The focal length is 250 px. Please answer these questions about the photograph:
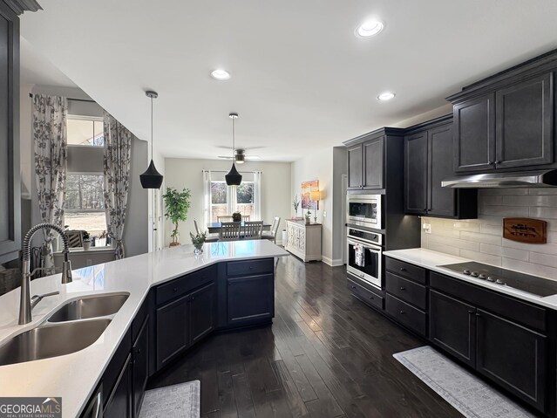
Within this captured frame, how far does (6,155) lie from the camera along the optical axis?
1159 millimetres

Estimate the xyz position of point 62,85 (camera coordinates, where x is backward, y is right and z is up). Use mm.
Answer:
(-4175, -3549, 2033)

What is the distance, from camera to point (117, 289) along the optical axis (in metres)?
1.91

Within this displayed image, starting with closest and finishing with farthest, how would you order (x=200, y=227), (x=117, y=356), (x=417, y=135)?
(x=117, y=356) < (x=417, y=135) < (x=200, y=227)

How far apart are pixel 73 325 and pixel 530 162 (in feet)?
10.9

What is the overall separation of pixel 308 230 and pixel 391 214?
9.61 ft

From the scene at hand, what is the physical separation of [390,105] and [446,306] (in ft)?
7.56

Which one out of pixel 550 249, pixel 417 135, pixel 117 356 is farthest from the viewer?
pixel 417 135

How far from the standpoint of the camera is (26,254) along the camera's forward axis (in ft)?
4.49

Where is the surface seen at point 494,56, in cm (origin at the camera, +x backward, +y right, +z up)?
(-203, 172, 122)

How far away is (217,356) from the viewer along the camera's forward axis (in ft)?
8.33

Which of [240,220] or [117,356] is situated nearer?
[117,356]

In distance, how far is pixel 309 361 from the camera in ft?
8.06

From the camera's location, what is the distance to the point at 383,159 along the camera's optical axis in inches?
130

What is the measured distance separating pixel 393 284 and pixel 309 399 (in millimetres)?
1710

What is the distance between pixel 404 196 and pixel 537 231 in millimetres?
1305

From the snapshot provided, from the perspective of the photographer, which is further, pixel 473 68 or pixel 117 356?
pixel 473 68

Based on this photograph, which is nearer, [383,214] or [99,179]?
[383,214]

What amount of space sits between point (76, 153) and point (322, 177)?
490cm

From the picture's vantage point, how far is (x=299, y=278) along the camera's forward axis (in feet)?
16.1

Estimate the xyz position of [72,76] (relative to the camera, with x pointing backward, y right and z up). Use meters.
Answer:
(-2.39, -1.93, 1.25)

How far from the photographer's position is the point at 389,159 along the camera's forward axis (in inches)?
130

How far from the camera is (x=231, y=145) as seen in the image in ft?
18.4
